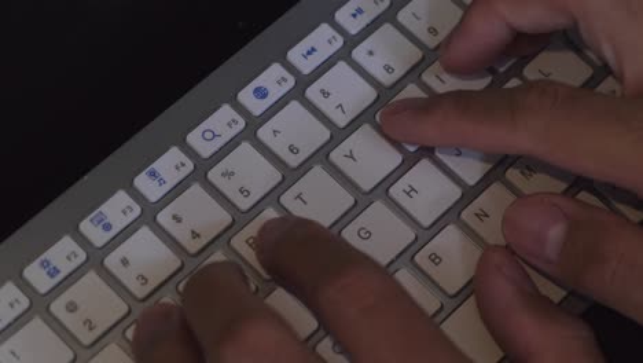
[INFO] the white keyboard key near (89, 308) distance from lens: 36 centimeters
